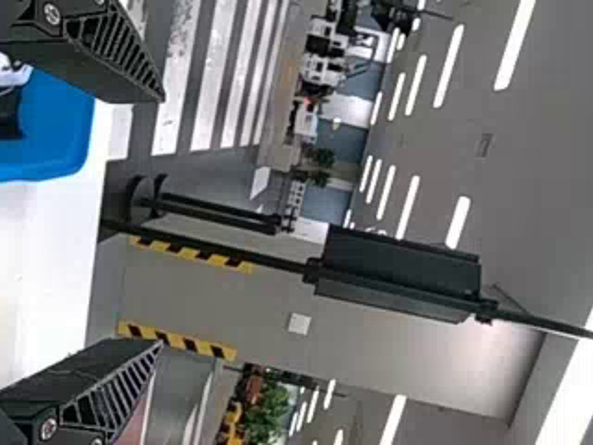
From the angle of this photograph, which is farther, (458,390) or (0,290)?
(458,390)

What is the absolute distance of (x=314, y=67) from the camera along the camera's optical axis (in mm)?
6915

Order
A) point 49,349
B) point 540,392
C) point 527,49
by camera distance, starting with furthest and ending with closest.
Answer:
point 527,49 → point 540,392 → point 49,349

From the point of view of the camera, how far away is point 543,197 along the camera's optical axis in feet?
9.006

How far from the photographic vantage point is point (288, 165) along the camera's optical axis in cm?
637.0

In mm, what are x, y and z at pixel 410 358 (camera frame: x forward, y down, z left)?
(2453, 843, -705)

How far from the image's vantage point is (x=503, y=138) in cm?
356.5

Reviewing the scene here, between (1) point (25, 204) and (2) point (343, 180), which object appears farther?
(2) point (343, 180)

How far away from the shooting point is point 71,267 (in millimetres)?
566

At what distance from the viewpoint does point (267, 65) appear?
5.125 meters

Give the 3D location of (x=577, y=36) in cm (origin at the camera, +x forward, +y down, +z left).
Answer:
(275.0, -133.2, -200.3)

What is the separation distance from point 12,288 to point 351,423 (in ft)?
20.656

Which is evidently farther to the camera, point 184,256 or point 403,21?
point 403,21

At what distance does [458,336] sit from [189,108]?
92.34 inches

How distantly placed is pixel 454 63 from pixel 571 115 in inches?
128.82

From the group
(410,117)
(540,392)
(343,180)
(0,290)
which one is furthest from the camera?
(343,180)

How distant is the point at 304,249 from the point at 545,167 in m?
1.832

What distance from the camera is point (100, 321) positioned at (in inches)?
88.94

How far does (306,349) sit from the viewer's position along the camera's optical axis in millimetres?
2486

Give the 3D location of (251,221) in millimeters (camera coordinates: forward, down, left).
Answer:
(2415, -6, 269)

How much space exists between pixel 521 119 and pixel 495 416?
7.654 ft

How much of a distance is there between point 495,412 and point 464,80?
3944mm

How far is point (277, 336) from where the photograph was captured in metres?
2.482
